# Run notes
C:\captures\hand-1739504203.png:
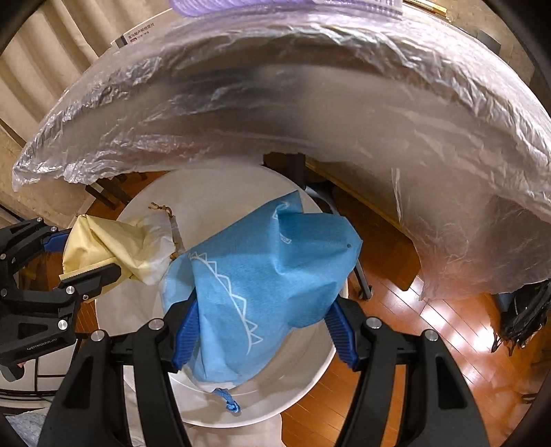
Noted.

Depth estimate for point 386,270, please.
742 millimetres

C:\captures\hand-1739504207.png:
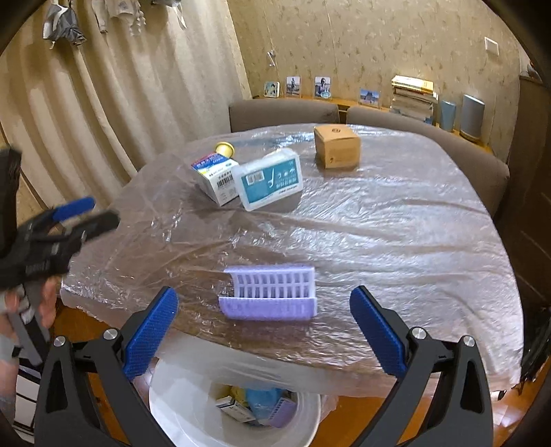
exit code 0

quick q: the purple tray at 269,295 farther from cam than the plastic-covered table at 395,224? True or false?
false

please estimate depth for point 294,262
200 millimetres

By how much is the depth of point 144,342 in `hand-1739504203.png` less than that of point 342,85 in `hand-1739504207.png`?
1020 millimetres

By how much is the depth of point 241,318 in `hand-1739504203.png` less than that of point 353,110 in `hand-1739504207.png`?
845 millimetres

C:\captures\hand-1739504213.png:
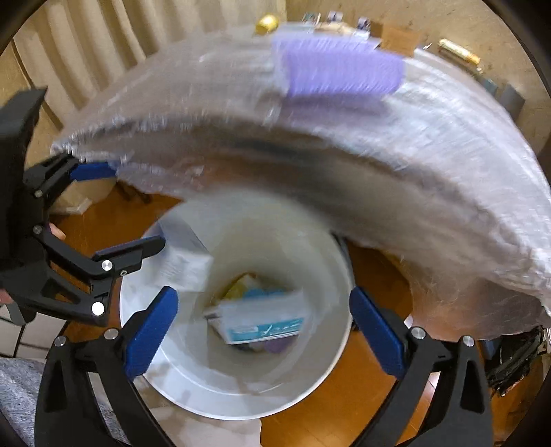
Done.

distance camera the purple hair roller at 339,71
76 millimetres

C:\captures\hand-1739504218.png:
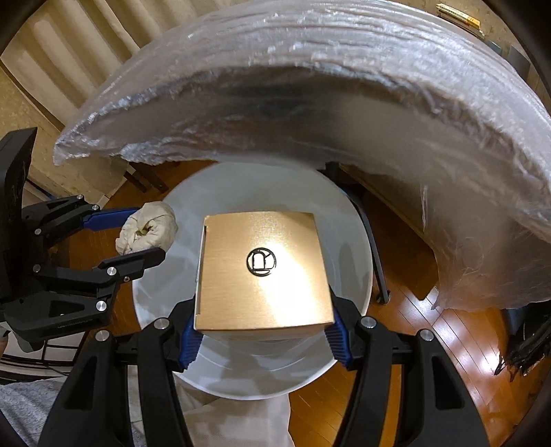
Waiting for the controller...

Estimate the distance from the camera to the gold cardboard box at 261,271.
86 millimetres

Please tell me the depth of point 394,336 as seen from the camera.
65 millimetres

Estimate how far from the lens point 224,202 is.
279 millimetres

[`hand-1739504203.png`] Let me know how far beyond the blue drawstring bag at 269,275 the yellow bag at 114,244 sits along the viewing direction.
39 millimetres

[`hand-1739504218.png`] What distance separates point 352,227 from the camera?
175 millimetres

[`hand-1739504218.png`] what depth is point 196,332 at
80 millimetres

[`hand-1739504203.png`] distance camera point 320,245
89 millimetres

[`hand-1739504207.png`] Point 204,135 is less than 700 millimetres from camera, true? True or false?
false

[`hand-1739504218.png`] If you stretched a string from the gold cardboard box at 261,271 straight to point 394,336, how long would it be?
61 millimetres

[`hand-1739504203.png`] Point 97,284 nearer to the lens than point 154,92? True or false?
false

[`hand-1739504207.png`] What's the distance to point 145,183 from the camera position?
396 millimetres

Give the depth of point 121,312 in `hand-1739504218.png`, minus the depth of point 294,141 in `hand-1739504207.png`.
519 millimetres

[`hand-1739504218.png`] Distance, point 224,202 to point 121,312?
1065 millimetres

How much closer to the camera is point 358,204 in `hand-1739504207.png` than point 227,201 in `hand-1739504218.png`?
43 millimetres

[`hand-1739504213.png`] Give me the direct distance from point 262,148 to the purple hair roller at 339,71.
57 millimetres

